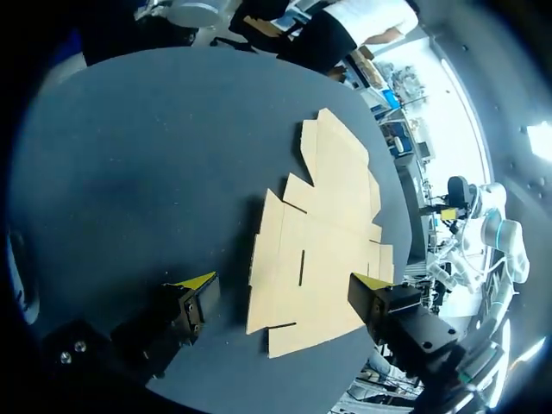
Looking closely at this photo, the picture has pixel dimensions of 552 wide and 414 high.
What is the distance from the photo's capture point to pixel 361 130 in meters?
0.460

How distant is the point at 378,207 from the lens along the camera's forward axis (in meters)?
0.397

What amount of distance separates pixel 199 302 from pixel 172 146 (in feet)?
0.465

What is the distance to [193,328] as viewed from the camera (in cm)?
6.7

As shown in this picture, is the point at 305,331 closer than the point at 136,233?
No

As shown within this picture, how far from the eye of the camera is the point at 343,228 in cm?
28.9

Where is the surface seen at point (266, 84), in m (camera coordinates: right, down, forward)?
(-0.028, -0.208, 0.238)

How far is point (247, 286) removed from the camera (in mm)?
167

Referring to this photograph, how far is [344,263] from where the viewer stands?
0.277 m

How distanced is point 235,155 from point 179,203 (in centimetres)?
8.1

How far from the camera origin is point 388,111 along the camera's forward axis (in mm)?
3015

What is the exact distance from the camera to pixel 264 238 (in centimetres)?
17.2

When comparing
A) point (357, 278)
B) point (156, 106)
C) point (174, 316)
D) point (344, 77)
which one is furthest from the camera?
point (344, 77)

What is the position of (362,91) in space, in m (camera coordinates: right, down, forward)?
(0.561, -0.861, 0.991)

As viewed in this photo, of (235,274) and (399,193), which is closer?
(235,274)

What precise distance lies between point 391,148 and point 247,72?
3805 mm

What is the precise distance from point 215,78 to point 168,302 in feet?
0.832

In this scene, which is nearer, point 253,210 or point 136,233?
point 136,233

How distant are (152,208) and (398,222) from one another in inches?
25.74

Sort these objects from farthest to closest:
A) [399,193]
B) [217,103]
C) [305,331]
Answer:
[399,193] > [305,331] > [217,103]

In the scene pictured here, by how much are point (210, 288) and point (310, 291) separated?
157mm

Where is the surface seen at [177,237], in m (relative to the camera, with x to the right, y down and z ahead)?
(-0.090, 0.021, 0.135)

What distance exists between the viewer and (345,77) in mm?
1512
